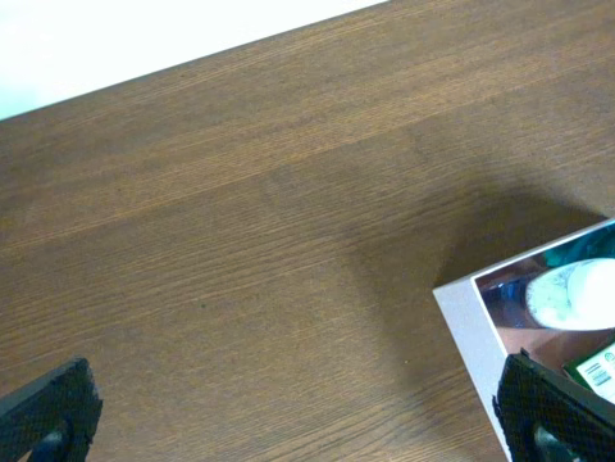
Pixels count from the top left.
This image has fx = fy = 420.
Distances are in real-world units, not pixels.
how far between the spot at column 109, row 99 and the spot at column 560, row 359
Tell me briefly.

Around 51.0 centimetres, point to point.

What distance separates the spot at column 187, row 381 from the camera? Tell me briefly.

About 37.0 centimetres.

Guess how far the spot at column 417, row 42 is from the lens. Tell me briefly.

Estimated at 45.0 centimetres.

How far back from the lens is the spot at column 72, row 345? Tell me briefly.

I'd say 37.8 centimetres.

